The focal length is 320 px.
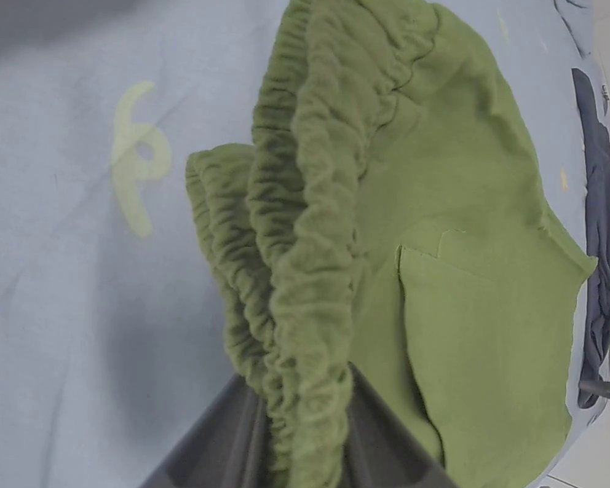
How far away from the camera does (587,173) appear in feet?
1.610

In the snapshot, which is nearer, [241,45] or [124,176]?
[124,176]

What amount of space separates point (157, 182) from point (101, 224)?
24 millimetres

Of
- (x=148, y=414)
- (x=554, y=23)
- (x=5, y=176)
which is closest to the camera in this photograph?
(x=5, y=176)

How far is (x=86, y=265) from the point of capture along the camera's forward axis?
0.090m

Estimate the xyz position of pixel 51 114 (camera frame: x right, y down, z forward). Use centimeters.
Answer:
(-8.3, -4.0, 8.0)

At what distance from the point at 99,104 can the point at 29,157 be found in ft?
0.097

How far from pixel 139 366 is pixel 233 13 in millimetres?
145

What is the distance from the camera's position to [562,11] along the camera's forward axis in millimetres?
534

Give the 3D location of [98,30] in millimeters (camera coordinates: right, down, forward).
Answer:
(-75, -75, 85)

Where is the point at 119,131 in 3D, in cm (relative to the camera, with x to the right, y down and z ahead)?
(-6.3, -3.7, 9.3)

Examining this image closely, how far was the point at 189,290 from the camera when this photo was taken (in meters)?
0.109

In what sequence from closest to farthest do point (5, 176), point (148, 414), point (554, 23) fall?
point (5, 176) → point (148, 414) → point (554, 23)

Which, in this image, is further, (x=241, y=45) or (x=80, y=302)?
(x=241, y=45)

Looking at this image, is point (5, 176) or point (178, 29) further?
point (178, 29)

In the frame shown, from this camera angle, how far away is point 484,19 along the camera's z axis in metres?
0.255

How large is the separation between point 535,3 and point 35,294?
2.580 feet

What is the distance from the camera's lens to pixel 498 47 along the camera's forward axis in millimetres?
266

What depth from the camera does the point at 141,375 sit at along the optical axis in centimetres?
9.9

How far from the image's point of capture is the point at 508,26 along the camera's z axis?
297 mm

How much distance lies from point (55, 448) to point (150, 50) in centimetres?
14.7

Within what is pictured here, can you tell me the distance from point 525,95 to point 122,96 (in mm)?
400

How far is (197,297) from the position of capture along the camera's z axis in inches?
4.35
